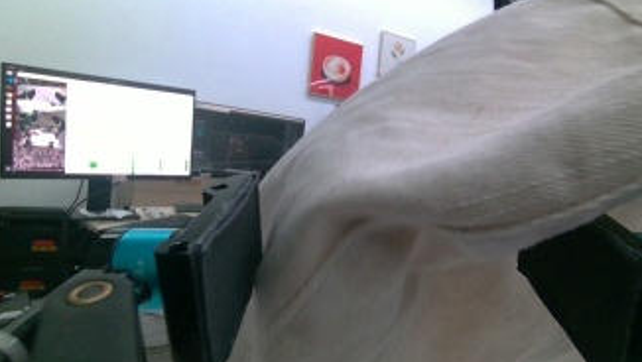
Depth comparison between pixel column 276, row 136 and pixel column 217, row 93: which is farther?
pixel column 217, row 93
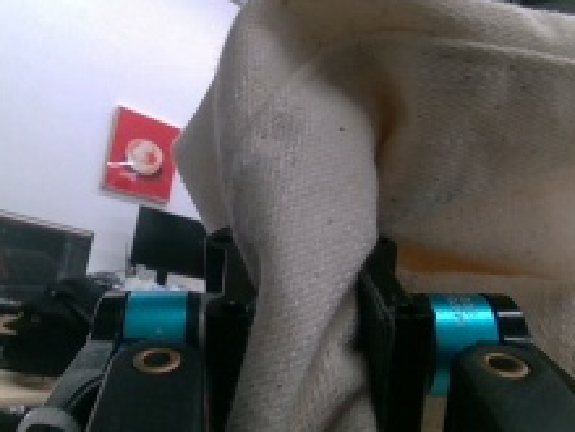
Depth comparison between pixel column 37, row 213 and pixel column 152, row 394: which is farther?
pixel column 37, row 213
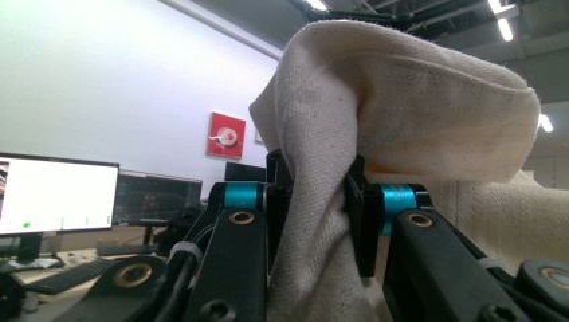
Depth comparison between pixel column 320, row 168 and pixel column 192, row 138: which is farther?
pixel column 192, row 138
